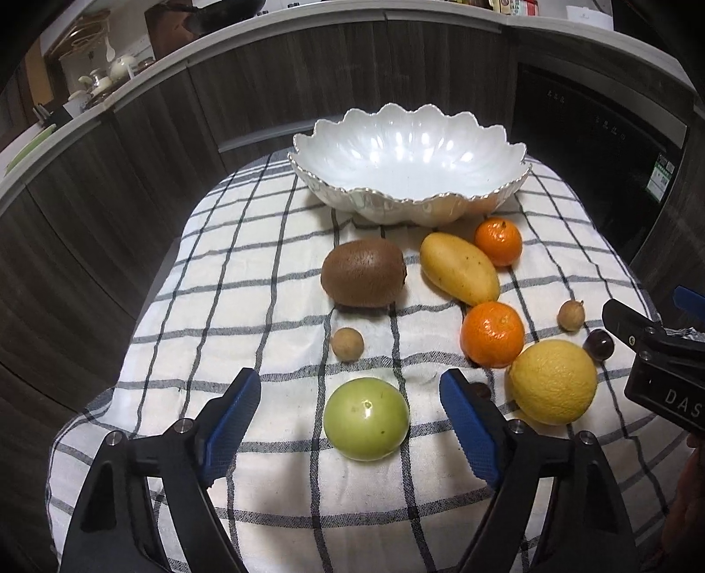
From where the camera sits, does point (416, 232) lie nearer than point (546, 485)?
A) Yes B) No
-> B) No
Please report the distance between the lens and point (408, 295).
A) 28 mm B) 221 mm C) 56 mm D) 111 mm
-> B) 221 mm
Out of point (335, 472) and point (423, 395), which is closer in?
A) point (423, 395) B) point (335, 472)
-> B) point (335, 472)
